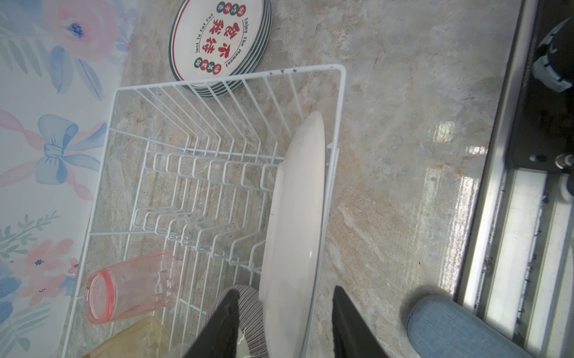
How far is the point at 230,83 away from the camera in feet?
1.035

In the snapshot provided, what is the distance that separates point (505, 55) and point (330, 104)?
0.587ft

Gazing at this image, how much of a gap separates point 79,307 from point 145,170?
357 millimetres

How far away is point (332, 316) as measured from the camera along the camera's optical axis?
3.55 inches

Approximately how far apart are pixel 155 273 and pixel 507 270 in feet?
1.376

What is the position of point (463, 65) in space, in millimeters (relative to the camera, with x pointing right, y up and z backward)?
(193, 116, -233)

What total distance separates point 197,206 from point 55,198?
15.16 inches

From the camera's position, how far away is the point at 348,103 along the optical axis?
27.6 centimetres

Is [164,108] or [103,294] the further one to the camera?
[164,108]

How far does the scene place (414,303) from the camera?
22.3 cm

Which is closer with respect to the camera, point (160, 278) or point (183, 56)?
point (160, 278)

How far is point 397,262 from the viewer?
234 mm

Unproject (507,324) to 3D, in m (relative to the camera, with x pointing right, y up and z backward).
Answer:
(0.205, -0.126, -0.194)

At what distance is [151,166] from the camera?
41.7 cm

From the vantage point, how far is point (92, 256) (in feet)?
1.517

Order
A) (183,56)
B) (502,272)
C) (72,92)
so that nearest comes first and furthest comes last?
(502,272)
(183,56)
(72,92)

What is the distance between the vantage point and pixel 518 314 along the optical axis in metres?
0.192

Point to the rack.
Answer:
(278, 72)
